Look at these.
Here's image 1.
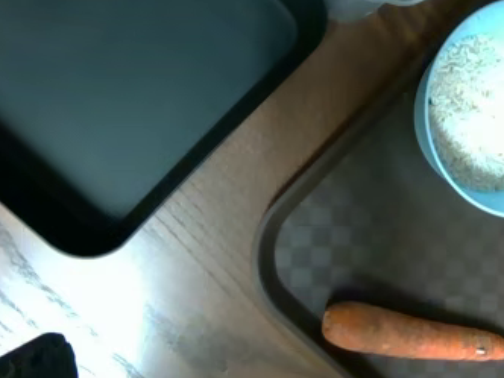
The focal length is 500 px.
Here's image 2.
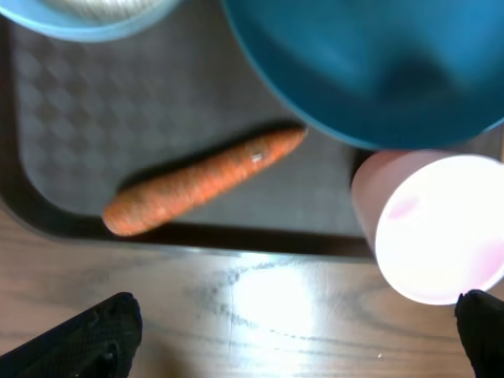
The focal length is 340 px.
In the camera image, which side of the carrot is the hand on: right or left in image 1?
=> left
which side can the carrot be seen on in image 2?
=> left
